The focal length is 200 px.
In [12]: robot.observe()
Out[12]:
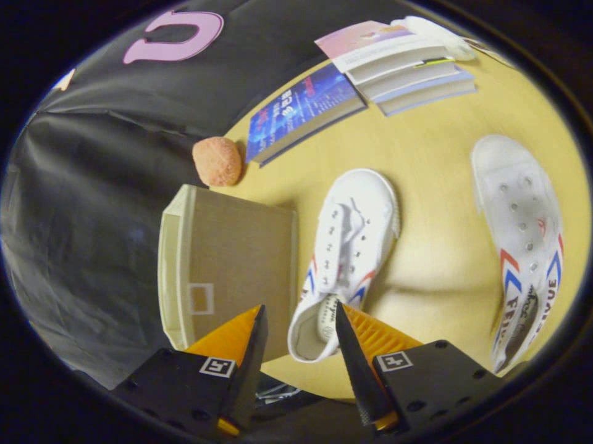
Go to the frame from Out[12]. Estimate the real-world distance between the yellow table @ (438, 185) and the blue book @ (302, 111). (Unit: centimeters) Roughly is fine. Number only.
23
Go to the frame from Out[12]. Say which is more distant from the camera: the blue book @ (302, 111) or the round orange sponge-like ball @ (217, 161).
round orange sponge-like ball
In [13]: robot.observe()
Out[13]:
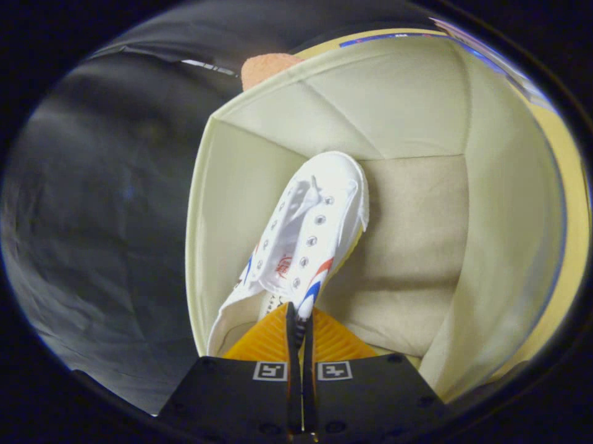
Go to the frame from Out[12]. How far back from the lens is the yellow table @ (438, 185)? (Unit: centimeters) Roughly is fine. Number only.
15
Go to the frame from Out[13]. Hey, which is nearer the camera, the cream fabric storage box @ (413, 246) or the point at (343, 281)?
cream fabric storage box @ (413, 246)
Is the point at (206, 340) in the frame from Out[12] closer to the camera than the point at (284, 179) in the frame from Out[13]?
yes
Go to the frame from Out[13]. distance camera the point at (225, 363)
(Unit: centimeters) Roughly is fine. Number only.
6
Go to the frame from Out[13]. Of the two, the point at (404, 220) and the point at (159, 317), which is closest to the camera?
point at (404, 220)
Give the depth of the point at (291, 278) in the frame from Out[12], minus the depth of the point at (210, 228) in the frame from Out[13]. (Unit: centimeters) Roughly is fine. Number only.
8
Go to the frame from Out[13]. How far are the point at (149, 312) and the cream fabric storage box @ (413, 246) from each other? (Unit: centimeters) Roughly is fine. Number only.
68
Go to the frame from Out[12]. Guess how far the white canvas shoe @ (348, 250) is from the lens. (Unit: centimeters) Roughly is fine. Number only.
18
